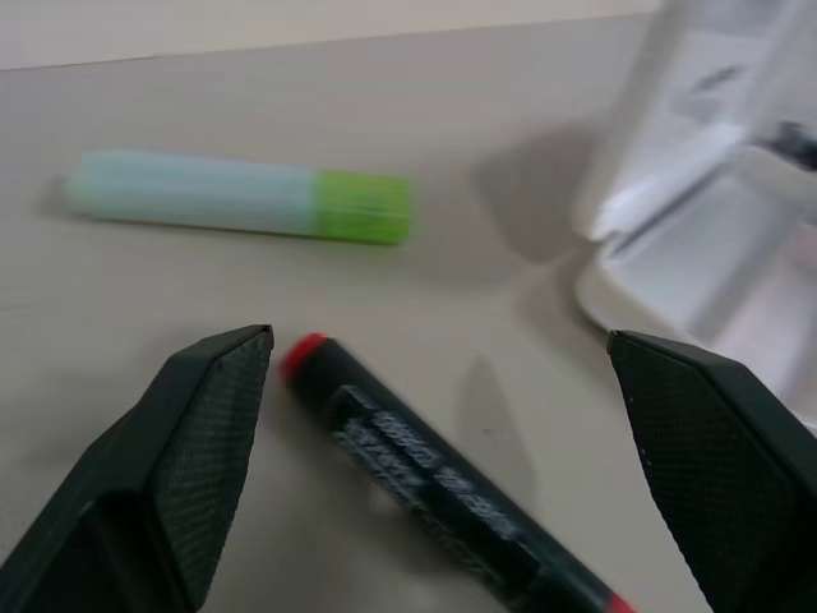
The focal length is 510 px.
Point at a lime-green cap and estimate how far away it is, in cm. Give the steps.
Position in the image: (361, 207)
Edges: (317, 203), (411, 212)
Apparent size = √((411 - 317)² + (212 - 203)²) = 94 px
Physical size ≈ 3.3 cm
Distance from the camera = focal length · physical size / apparent size = 510 · 3.3 / 94 = 17.9 cm
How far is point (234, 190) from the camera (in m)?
0.17
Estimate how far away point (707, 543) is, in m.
0.07
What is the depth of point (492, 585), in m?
0.12
